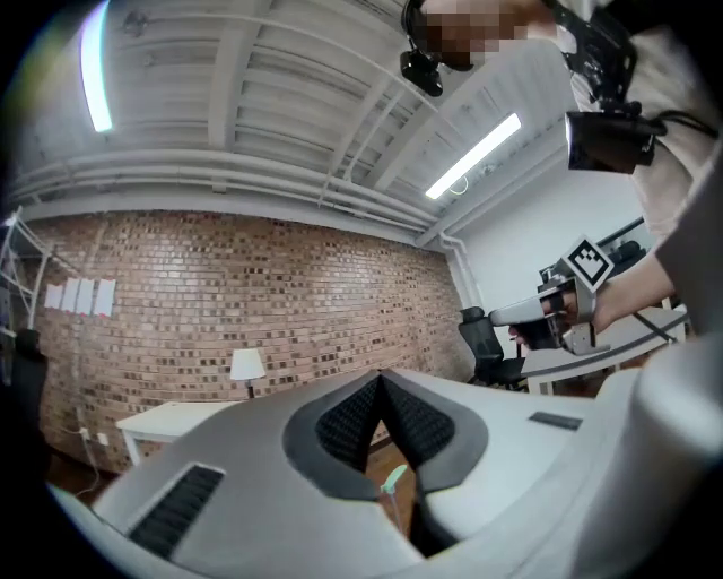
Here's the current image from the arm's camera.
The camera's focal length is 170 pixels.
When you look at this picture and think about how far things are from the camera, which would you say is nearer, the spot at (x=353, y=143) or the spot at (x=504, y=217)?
The spot at (x=353, y=143)
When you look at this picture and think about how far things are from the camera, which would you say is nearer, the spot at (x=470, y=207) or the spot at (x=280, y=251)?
The spot at (x=280, y=251)
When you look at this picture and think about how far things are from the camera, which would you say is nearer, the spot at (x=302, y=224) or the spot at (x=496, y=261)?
The spot at (x=302, y=224)
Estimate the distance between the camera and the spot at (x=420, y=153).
5.2 feet
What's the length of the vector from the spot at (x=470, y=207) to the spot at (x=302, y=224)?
6.7 feet
